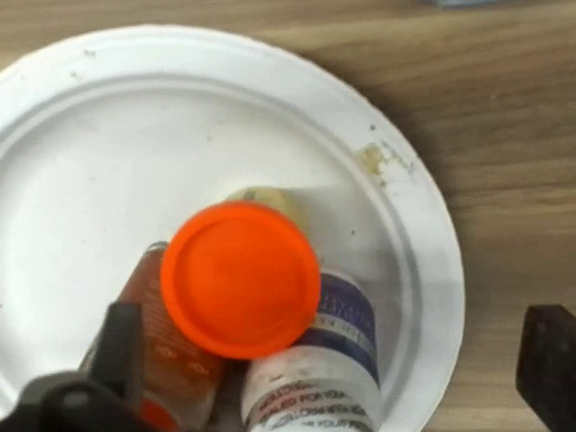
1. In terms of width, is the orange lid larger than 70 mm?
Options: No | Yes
No
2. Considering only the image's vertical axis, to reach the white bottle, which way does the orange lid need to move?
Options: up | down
down
